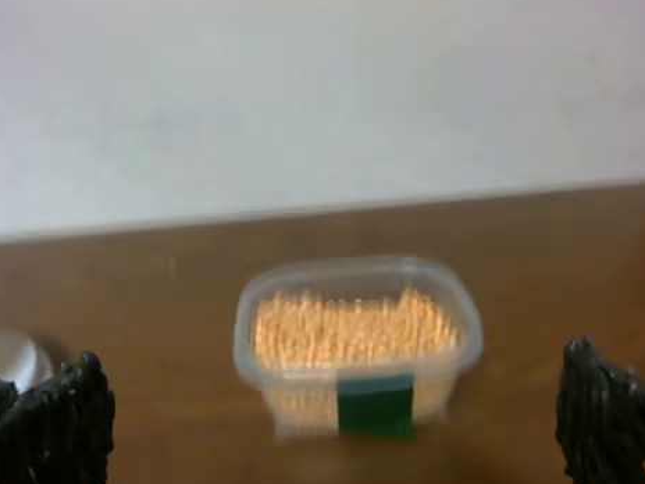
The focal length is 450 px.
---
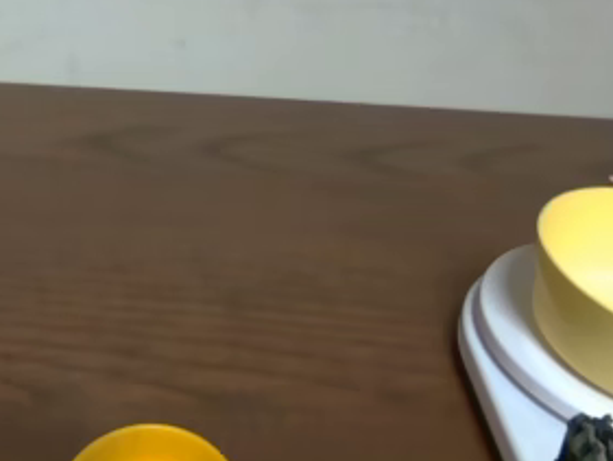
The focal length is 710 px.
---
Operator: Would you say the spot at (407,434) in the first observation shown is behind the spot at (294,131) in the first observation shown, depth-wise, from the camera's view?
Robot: no
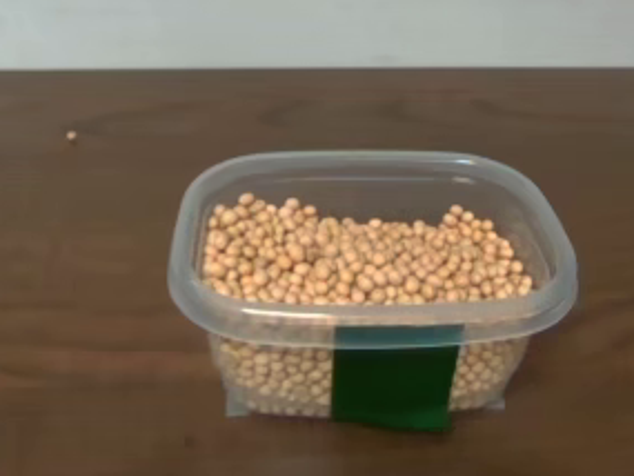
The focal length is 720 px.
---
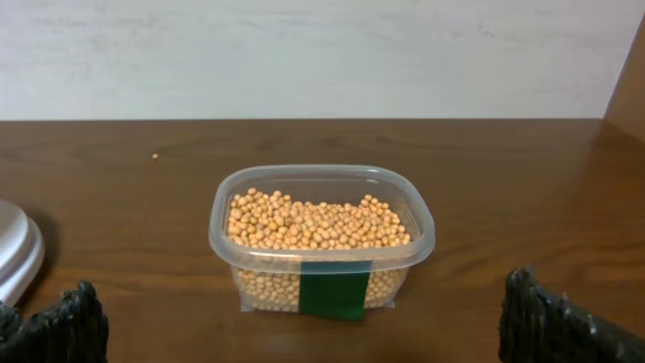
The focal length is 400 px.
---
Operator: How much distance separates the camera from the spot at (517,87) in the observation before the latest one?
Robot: 23.3 inches
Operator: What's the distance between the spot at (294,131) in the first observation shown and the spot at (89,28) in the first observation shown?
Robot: 10.4 inches
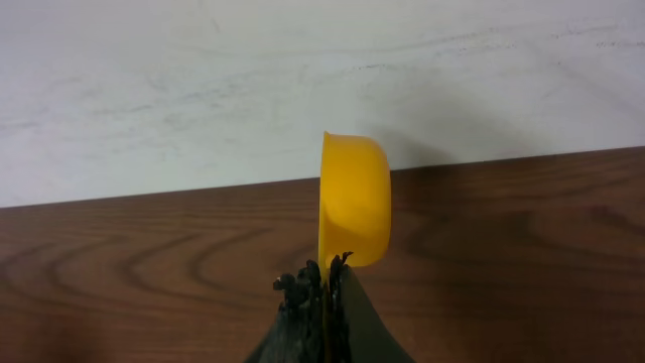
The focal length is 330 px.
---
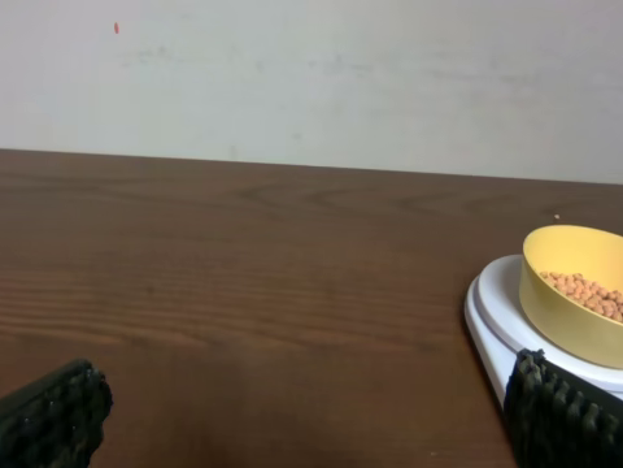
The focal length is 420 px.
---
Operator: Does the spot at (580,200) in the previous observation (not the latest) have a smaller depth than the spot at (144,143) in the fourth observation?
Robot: yes
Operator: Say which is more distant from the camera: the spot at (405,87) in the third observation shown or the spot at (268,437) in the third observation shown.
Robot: the spot at (405,87) in the third observation shown
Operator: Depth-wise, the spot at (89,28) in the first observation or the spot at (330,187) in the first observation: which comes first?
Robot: the spot at (89,28) in the first observation
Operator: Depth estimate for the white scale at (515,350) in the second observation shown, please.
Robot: 13.0 inches
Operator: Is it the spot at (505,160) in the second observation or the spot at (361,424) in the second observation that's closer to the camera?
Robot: the spot at (361,424) in the second observation
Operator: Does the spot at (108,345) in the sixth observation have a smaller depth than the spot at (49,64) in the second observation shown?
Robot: yes
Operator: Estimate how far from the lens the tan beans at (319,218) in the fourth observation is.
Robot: 12.6 inches
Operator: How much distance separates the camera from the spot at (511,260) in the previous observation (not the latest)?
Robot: 11.4 inches
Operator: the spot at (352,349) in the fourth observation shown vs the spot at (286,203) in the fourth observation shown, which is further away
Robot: the spot at (286,203) in the fourth observation shown
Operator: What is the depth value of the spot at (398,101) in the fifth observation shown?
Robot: 11.8 inches
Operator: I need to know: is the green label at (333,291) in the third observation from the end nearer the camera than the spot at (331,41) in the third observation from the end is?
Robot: yes
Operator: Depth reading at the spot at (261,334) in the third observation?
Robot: 10.2 inches
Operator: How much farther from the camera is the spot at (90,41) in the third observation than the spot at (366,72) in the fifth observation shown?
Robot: 12.4 inches
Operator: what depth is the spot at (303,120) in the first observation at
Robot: 22.9 inches
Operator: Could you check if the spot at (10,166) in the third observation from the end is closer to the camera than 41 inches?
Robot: yes
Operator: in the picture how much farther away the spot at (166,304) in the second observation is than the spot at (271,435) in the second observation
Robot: 2.4 inches
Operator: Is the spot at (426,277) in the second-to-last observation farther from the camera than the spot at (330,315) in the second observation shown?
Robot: no
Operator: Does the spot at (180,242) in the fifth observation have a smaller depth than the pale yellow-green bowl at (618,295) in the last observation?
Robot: no
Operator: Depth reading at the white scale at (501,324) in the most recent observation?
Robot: 12.0 inches
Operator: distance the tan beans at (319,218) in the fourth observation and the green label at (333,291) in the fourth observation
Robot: 2.5 inches
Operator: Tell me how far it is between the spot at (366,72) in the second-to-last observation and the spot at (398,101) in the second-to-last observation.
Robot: 1.8 inches
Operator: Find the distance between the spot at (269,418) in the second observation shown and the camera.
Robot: 12.4 inches
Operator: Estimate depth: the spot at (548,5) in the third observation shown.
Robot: 23.4 inches
